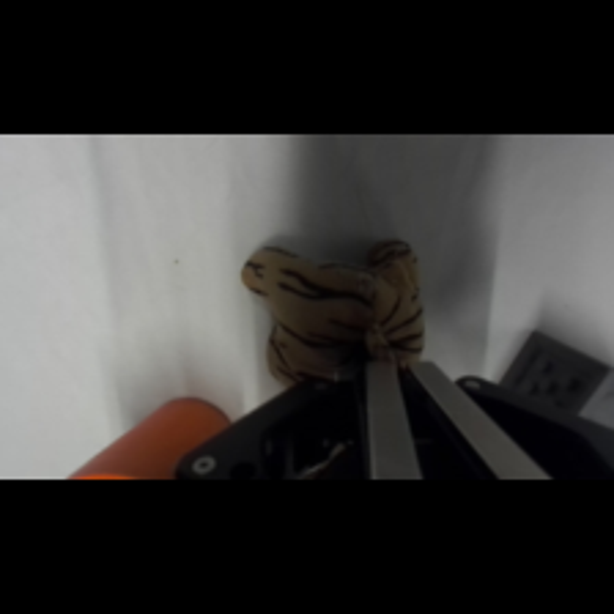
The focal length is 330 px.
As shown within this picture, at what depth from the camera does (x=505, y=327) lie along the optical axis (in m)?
0.197

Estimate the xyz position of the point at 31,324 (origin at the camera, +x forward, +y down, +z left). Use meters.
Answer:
(0.209, 0.009, 0.174)

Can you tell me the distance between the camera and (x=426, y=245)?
0.616 ft

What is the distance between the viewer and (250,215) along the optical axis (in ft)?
0.616

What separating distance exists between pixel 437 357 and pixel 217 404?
142 mm

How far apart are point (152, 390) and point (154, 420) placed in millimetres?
36

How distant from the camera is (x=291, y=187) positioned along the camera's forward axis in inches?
7.23

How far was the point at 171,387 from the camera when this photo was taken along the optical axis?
21.4 centimetres

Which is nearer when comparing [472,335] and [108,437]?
[472,335]

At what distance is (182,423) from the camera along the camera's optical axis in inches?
7.23

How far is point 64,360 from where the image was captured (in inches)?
8.40

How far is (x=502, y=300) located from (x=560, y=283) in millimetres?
33

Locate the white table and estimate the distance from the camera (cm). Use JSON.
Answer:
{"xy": [124, 275], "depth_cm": 19.9}

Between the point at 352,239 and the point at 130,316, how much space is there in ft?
0.468

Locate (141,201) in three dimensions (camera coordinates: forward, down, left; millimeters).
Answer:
(189, -63, 95)

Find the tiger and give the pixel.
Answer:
(330, 313)

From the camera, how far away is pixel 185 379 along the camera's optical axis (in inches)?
8.36

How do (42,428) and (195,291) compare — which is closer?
(195,291)
